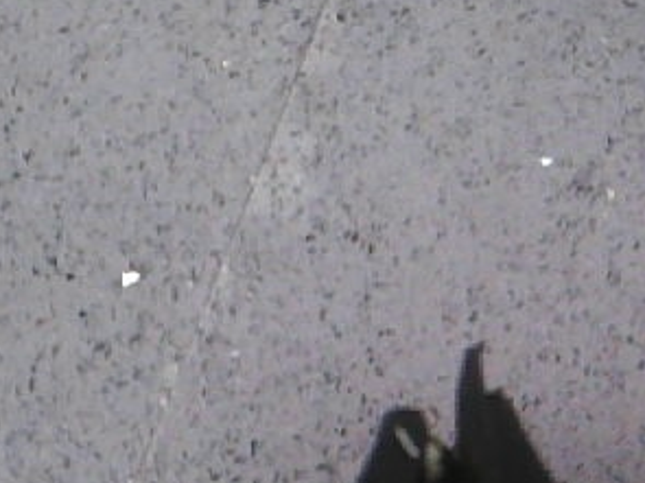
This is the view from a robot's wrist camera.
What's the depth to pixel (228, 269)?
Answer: 279 millimeters
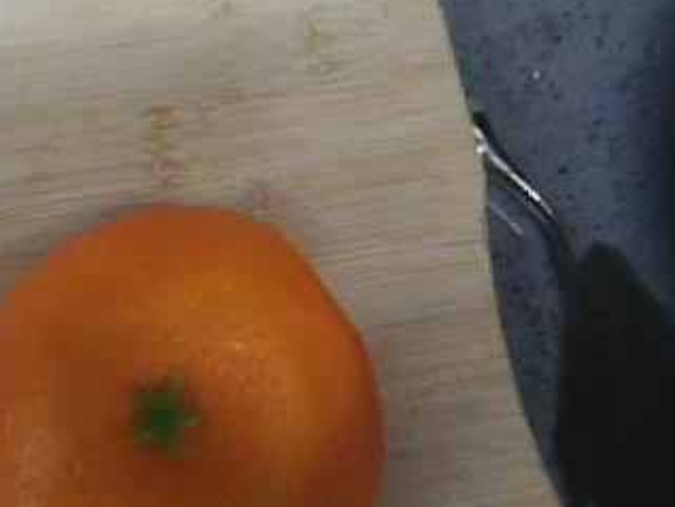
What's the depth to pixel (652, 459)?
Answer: 91 millimeters
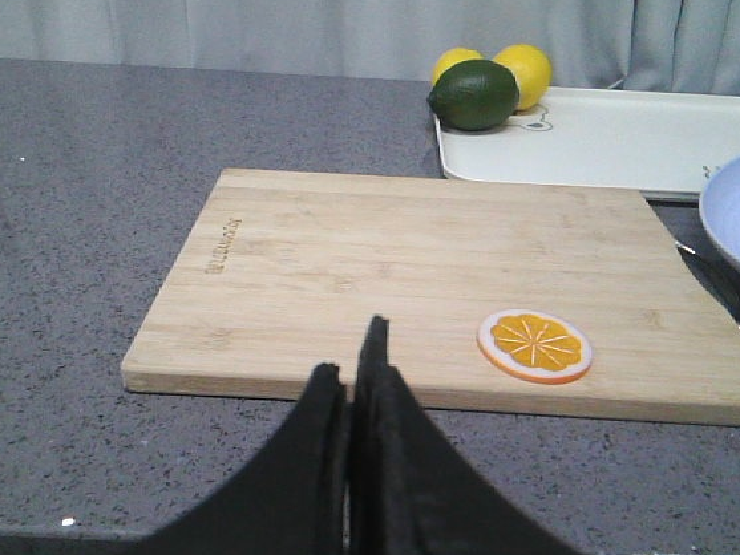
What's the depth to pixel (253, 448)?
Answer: 301 millimeters
